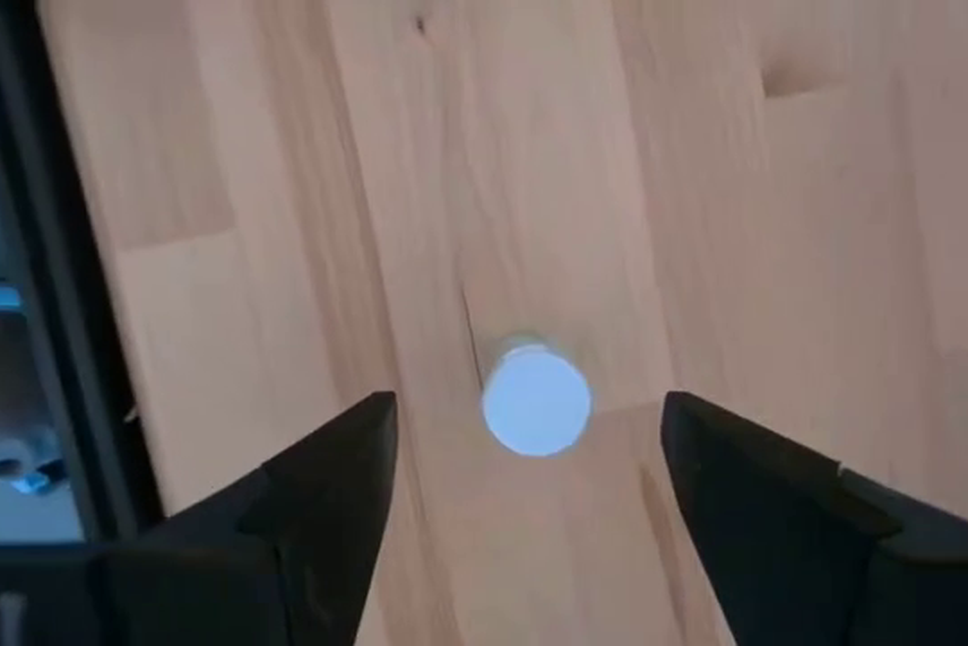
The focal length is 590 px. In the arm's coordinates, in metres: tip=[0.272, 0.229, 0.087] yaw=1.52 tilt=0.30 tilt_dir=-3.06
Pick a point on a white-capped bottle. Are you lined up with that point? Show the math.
White-capped bottle: at (536, 399)
Where the gripper would land: (534, 388)
Offset right in the image ≈ 0.001 m
Offset up in the image ≈ -0.002 m
Image right, in the arm's axes = (cos(yaw), sin(yaw)) = (cos(1.52), sin(1.52)) = (0.051, 0.999)
Image up, in the arm's axes = (-sin(yaw), cos(yaw)) = (-0.999, 0.051)
Move = offset right × image right + offset up × image up = 0.001 × (0.051, 0.999) + (-0.002) × (-0.999, 0.051) = (0.002, 0.001) m
Goal = tip + move = (0.272, 0.229) + (0.002, 0.001) = (0.274, 0.230) m
Distance to move = √(0.002² + 0.001²) = 0.002 m
Lined up (within 0.02 m)? 0.002 < 0.02, so yes
